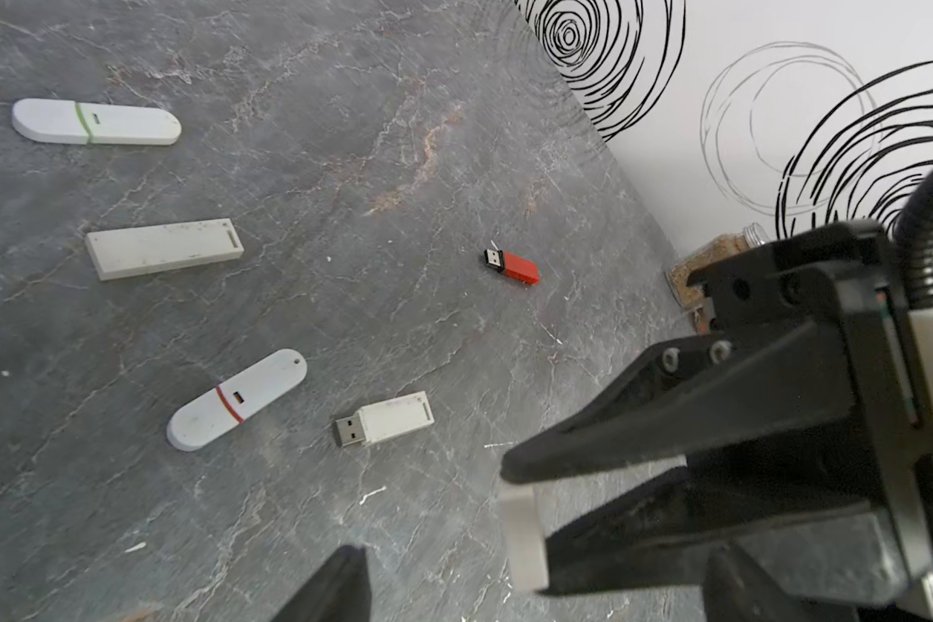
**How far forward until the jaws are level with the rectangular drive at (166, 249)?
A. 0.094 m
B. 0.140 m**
B.

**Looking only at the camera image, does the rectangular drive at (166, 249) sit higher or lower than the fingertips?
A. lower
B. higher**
B.

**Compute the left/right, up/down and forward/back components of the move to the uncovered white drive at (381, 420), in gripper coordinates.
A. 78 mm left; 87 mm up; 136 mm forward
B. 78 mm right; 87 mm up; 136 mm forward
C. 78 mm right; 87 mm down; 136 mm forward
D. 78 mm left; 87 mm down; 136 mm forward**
D.

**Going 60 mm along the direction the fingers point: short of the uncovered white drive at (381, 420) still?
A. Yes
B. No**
A.

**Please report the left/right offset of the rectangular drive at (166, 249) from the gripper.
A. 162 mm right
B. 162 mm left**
B.

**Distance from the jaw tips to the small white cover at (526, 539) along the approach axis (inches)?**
0.3 in

